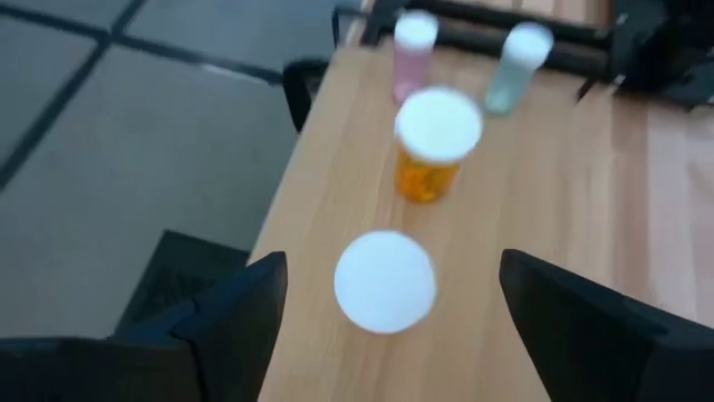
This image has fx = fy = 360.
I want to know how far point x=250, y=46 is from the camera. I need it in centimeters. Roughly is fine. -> Roughly 156 centimeters.
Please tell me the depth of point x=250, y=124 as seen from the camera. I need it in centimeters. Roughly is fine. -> It's about 141 centimeters away.
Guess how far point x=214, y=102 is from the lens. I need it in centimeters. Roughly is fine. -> Depth: 145 centimeters.
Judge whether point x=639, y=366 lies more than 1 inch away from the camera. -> Yep
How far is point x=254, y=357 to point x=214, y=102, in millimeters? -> Straight line: 1547 millimeters.
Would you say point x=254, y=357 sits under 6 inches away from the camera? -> Yep
